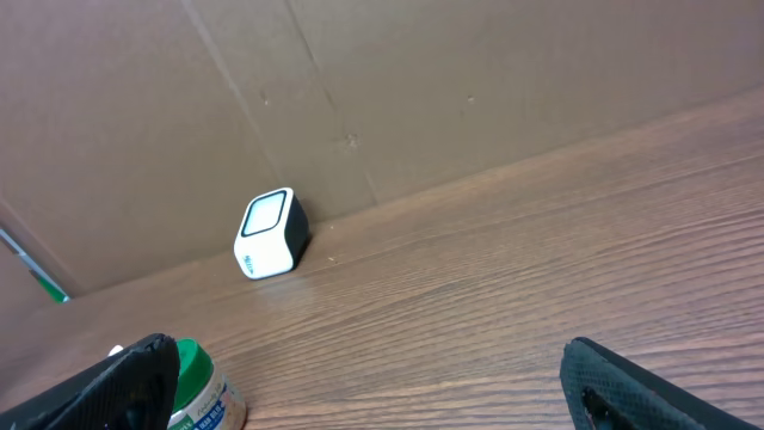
Query: I need to line up with the green-lidded jar. How far sideways (m)? Tell me briefly.
Result: It comes to 0.139m to the left.
Query: Please tell me how far I should go up or down in the gripper frame to center on the green-lidded jar. (in m) Tell me briefly.
Result: 0.200m down in the wrist view.
Query: How far forward of the tool tip is the green-lidded jar, along the tool axis (m)? Tell me briefly.
Result: Estimated 0.145m.
